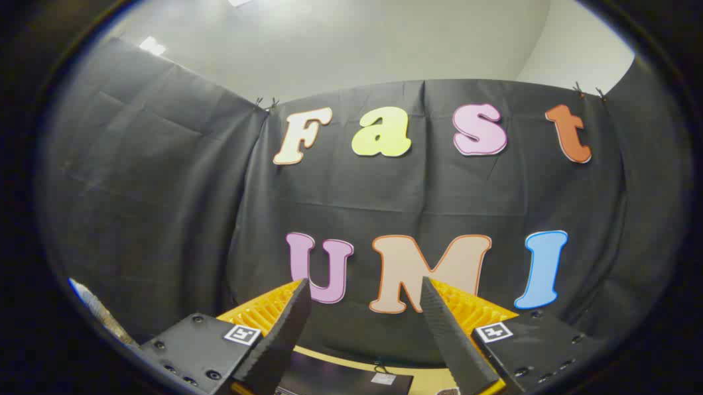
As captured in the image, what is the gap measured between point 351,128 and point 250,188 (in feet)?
1.816

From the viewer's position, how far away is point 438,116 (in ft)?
2.265

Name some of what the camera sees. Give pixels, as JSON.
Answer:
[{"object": "toaster oven", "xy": [337, 388]}, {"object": "light wooden table", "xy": [425, 384]}]

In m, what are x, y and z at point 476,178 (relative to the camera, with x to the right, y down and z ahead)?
(0.378, -0.065, 0.582)

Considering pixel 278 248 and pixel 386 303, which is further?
pixel 278 248

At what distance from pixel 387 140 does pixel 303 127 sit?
423mm

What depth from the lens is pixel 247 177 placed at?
95.4 cm

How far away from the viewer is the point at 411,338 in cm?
54.0

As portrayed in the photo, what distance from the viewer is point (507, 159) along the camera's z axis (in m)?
0.551

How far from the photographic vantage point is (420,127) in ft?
2.310

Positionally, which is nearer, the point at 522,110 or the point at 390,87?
the point at 522,110

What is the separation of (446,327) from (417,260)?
0.546 meters

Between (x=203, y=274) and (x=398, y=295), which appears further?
(x=203, y=274)

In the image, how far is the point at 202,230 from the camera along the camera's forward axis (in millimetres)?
767

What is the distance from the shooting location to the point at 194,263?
0.705m

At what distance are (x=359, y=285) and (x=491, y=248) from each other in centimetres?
43.3

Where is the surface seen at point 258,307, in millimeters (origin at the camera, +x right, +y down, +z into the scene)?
(-52, 68, 97)

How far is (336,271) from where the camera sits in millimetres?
701
